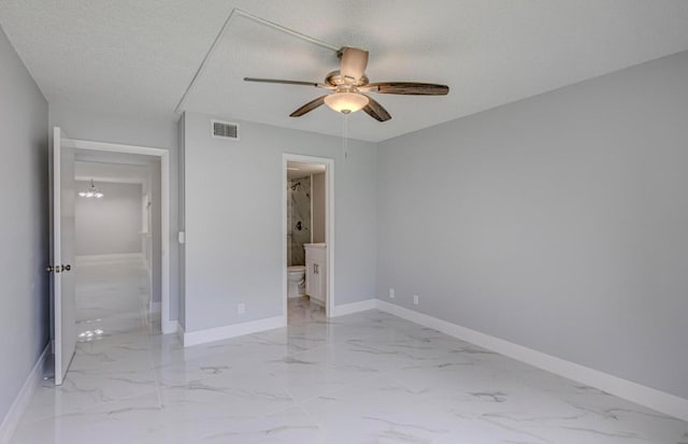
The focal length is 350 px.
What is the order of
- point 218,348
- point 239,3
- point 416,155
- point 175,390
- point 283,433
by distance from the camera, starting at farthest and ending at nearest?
1. point 416,155
2. point 218,348
3. point 175,390
4. point 283,433
5. point 239,3

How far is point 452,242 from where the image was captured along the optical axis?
401cm

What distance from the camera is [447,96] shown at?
3180 mm

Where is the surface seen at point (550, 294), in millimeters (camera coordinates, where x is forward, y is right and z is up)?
(3088, 1852, -645)

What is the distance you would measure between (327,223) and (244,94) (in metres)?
2.10

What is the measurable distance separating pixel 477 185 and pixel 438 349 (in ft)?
5.86

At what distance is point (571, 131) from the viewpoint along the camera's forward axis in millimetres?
2932

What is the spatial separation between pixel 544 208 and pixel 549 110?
34.3 inches

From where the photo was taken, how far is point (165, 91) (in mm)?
3090

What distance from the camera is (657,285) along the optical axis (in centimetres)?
248

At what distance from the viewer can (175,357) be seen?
11.2 feet

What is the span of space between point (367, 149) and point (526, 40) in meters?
2.98

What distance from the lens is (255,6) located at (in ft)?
6.05

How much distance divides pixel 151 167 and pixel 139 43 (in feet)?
10.9

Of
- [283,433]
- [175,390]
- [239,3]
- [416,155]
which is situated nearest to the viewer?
[239,3]

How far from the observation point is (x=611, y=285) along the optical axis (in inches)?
107

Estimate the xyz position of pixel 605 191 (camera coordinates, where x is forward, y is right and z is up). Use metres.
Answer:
(2.74, 2.08, 0.24)

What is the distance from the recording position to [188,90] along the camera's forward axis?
3076mm

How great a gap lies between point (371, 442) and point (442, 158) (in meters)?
3.07

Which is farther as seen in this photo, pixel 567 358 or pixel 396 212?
pixel 396 212

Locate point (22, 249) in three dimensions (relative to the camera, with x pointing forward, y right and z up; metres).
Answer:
(2.51, -2.34, -0.20)

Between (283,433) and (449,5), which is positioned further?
(283,433)

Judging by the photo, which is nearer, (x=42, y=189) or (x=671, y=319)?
(x=671, y=319)
